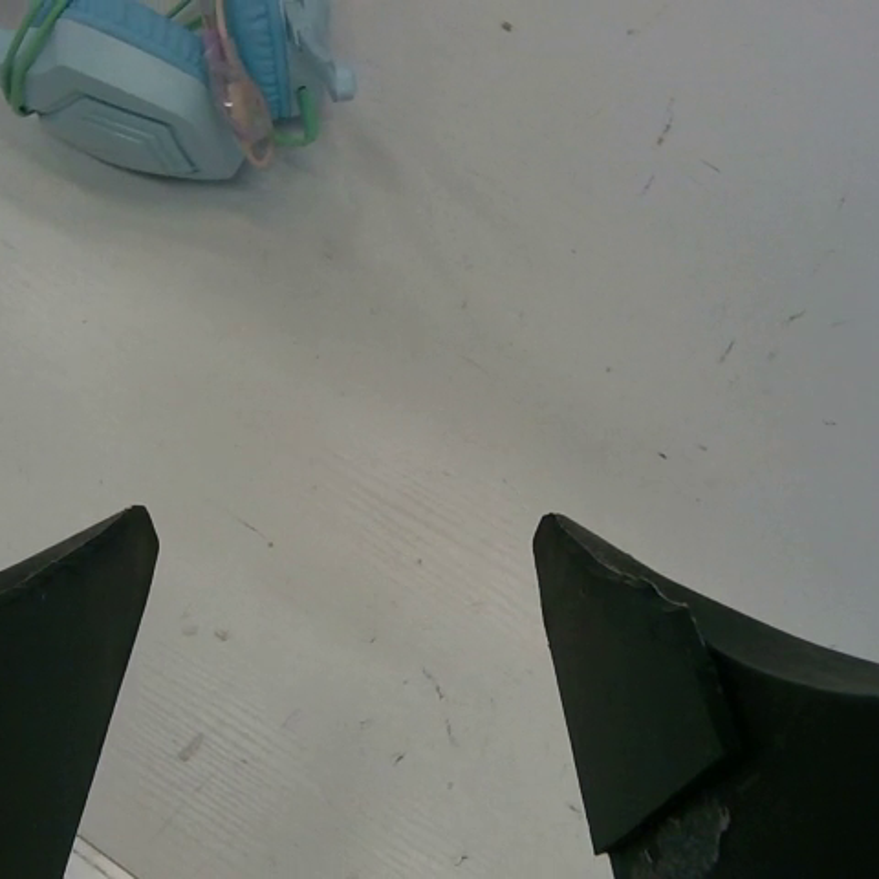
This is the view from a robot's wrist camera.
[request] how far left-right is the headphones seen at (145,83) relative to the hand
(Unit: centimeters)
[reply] left 9.6
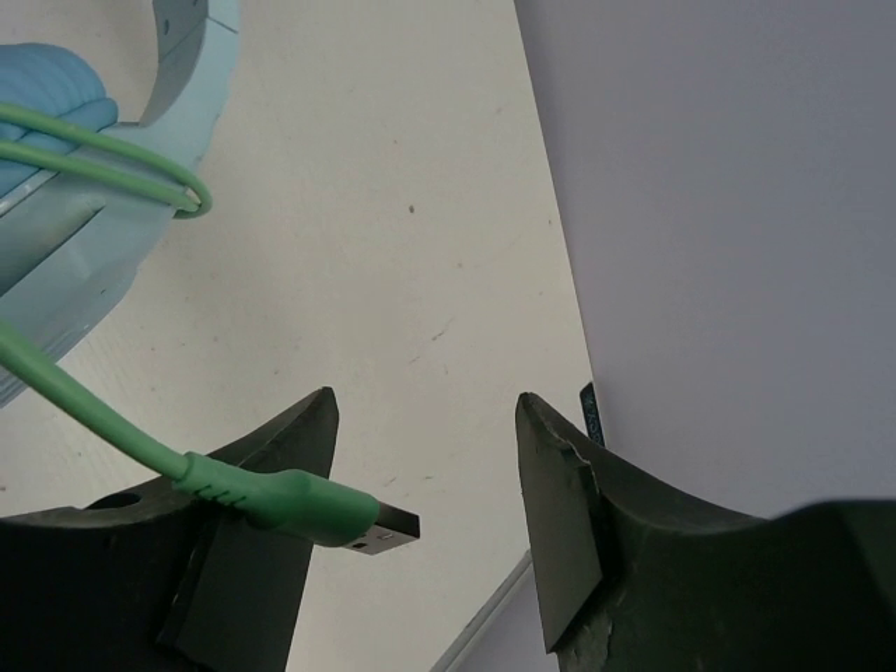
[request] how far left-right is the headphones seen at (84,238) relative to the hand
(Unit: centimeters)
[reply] left 7.4
